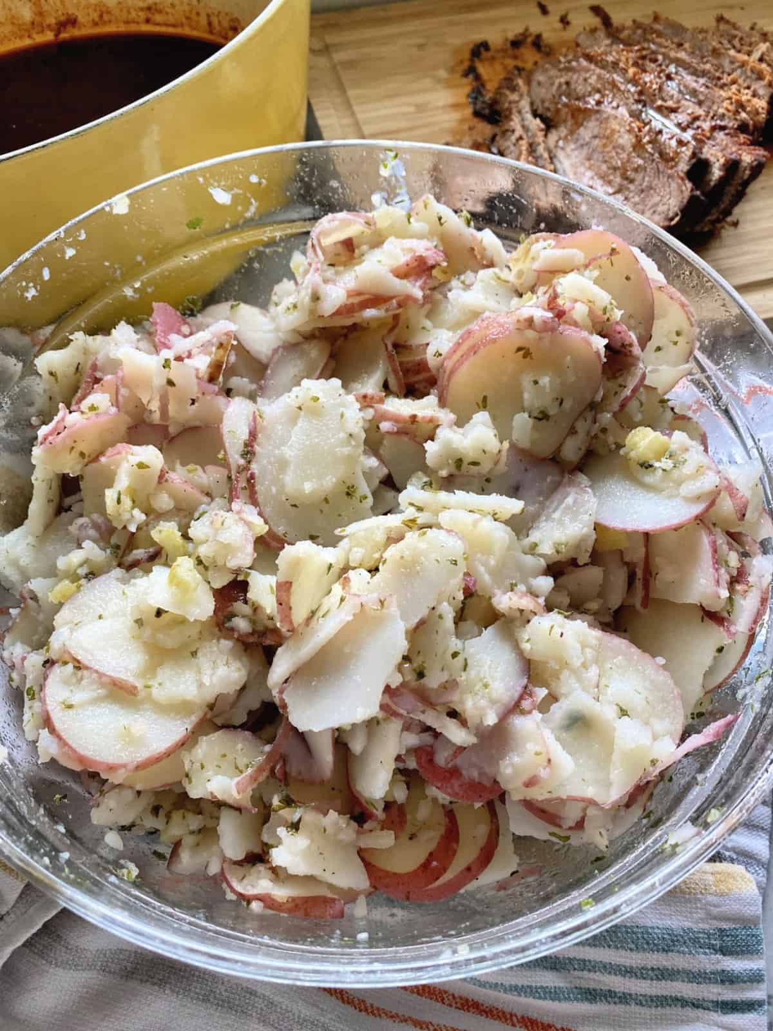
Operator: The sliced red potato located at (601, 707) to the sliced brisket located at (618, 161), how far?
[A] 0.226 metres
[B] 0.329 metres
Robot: B
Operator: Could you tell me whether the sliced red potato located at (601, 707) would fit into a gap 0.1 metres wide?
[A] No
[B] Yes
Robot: B
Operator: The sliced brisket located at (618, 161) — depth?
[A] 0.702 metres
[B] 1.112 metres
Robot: A
